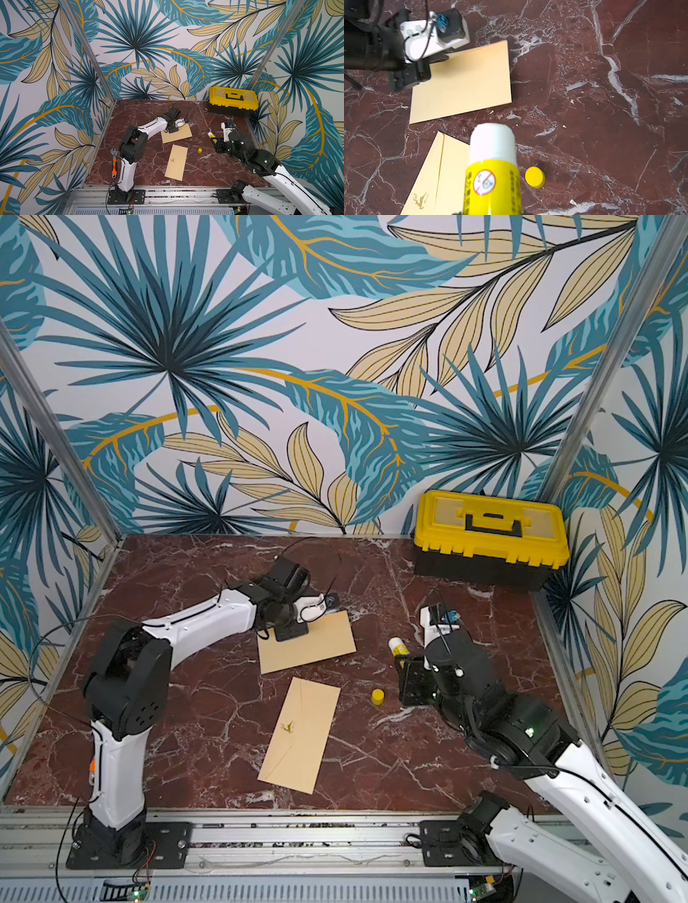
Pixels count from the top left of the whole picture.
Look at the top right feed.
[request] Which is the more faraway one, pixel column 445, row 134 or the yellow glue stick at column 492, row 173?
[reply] Pixel column 445, row 134
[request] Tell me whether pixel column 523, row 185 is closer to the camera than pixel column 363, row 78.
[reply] Yes
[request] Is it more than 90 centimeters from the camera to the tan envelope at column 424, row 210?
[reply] No
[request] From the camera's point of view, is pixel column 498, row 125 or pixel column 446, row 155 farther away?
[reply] Pixel column 446, row 155
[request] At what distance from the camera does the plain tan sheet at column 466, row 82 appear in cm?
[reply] 42.1 centimeters
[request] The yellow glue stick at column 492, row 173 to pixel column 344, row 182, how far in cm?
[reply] 48.0 centimeters
